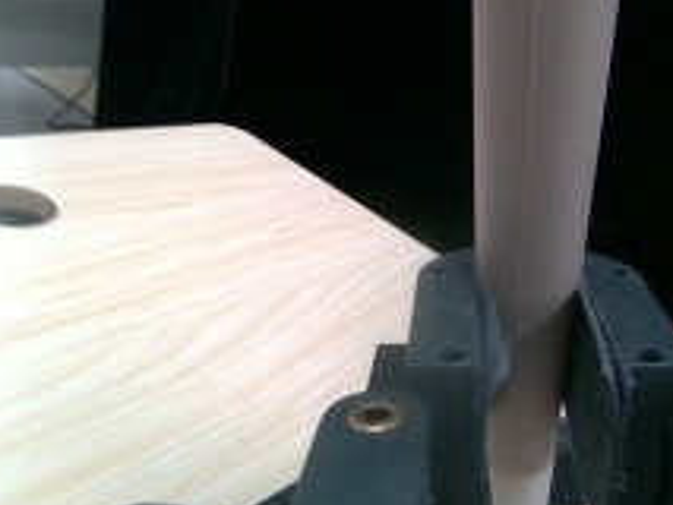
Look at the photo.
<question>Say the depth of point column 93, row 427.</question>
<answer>319 mm.</answer>
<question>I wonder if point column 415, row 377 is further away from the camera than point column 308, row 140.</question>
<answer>No.</answer>
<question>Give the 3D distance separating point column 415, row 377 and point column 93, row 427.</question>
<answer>276 mm.</answer>
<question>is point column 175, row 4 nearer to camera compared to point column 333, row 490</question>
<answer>No.</answer>
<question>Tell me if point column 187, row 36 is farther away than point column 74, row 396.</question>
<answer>Yes.</answer>
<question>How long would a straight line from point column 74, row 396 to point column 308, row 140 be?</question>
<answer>1174 mm.</answer>
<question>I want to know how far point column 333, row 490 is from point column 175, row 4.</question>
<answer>1531 mm.</answer>
